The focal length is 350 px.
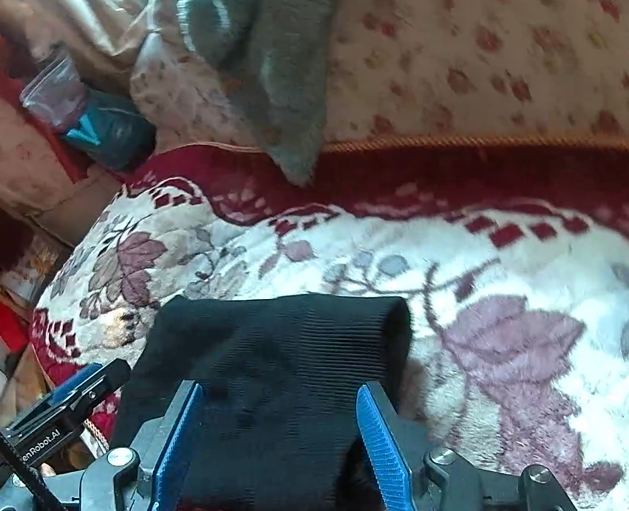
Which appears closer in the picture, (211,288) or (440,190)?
(440,190)

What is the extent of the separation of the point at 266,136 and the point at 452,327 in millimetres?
388

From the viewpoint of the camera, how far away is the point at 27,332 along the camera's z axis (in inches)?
42.50

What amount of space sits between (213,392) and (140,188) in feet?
1.866

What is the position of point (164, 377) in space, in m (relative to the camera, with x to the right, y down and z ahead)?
(-0.112, 0.090, 0.229)

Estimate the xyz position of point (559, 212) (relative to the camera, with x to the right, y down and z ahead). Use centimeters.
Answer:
(20.7, -4.3, 23.6)

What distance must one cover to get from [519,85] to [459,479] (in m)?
0.345

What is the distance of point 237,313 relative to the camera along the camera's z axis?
0.221 m

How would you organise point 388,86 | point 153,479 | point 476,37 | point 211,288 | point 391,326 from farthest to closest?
point 211,288 > point 388,86 > point 476,37 > point 391,326 > point 153,479

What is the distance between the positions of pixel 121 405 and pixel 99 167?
997mm

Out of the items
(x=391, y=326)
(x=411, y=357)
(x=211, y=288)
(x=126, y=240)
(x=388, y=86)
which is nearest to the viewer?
(x=391, y=326)

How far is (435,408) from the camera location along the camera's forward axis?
17.8 cm

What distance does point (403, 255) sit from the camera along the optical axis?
0.957ft

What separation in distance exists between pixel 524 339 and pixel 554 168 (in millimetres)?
190

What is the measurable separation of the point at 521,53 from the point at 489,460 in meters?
0.341

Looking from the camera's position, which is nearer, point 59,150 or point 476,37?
point 476,37

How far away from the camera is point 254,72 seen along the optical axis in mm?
433

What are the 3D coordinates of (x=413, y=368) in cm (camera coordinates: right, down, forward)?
(6.4, 7.0, 20.5)

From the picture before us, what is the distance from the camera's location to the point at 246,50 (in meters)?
0.430

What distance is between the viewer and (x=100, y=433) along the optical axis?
0.364 meters

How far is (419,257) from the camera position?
0.279 meters

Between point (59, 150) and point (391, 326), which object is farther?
point (59, 150)

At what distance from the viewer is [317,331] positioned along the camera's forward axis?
6.77 inches
